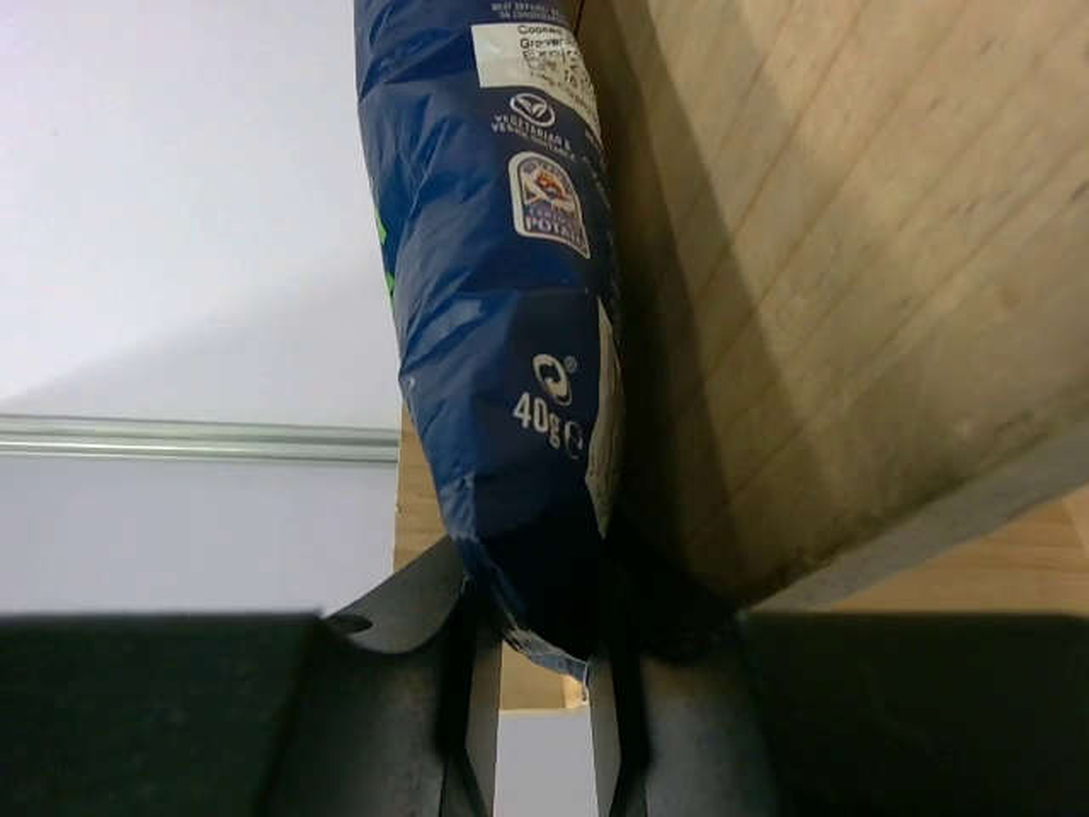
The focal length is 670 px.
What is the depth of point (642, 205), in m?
0.129
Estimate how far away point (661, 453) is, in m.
0.121
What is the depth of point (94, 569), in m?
0.604
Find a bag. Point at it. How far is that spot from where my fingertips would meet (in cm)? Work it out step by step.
Where the fingertips would meet: at (543, 502), depth ≈ 14.9 cm
Bag: at (478, 106), depth ≈ 10.1 cm
Ahead = object depth − fingertip depth = 10.1 − 14.9 = -4.8 cm
Right of the fingertips ≈ -0.9 cm
Down from the fingertips ≈ -6.6 cm
Distance = √(ahead² + right² + down²) = √((-4.8)² + (-0.9)² + (-6.6)²) = 8.2 cm
